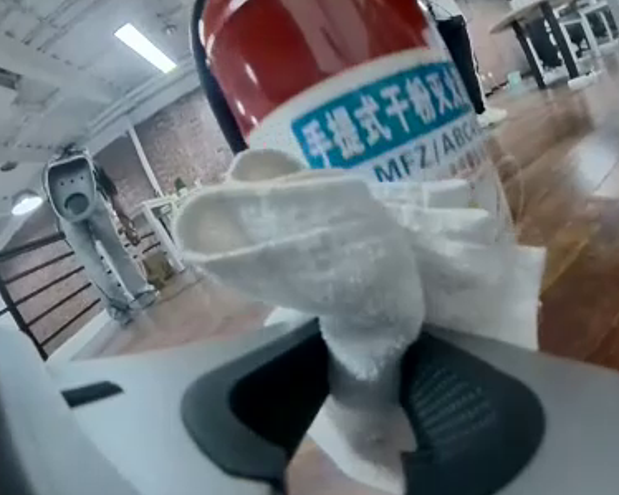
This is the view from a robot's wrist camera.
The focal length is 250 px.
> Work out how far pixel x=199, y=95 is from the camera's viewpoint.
3.62 m
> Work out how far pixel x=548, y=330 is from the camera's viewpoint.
0.21 m
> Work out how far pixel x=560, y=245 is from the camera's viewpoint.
0.28 m
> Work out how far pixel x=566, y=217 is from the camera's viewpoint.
0.30 m
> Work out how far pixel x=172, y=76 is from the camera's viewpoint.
3.25 m
